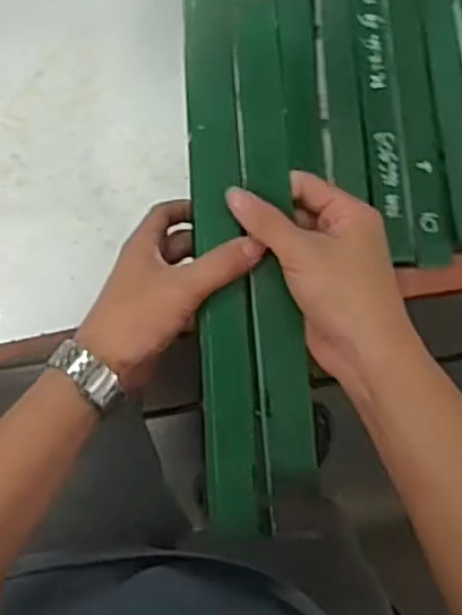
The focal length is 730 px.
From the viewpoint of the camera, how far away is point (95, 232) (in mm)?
746

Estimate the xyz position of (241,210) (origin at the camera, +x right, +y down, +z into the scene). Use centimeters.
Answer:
(0.6, -6.4, 47.5)

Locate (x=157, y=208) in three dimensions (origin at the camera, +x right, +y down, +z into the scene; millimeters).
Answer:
(-54, -74, 535)

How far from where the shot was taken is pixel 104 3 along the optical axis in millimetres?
707

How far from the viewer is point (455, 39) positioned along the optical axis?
0.691 meters

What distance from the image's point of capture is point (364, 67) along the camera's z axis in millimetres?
677

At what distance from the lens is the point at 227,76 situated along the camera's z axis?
493 mm

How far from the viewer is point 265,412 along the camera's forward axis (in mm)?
495

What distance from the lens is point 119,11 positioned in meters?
0.712

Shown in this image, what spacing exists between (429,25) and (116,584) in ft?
1.791

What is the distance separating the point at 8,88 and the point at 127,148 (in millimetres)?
140

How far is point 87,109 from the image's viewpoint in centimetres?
73.2

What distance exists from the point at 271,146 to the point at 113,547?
333 mm

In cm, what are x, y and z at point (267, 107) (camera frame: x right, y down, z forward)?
(2.5, -13.7, 49.2)

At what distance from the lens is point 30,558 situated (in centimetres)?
57.0

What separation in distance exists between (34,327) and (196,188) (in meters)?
0.317
